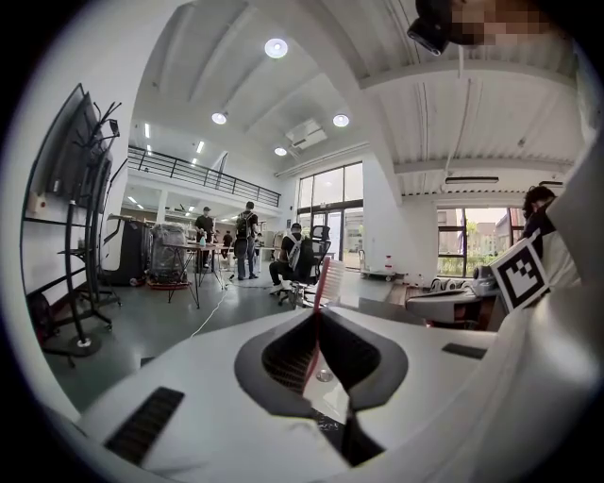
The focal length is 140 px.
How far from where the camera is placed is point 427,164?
1.928 m

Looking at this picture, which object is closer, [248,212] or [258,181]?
[248,212]

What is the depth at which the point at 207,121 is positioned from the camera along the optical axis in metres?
2.994

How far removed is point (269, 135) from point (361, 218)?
4293 millimetres

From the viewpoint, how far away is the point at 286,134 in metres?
4.183

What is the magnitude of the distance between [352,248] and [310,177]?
3.313 m

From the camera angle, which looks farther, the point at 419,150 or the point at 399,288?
the point at 399,288

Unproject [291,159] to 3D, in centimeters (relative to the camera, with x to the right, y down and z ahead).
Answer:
(-71.0, -332.5, 549.1)

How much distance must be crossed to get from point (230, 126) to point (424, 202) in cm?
636.1

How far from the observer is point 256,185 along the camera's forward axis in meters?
5.154

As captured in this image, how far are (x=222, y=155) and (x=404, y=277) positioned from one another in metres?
7.040

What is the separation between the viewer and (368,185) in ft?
13.686

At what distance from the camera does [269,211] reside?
5594 millimetres

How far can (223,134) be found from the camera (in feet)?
11.955

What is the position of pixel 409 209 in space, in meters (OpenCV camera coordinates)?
(2.852, -0.831, 3.506)

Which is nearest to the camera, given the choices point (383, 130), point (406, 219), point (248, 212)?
point (383, 130)

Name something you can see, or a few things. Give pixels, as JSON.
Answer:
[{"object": "toothbrush", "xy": [327, 282]}]

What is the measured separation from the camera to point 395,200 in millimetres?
3439
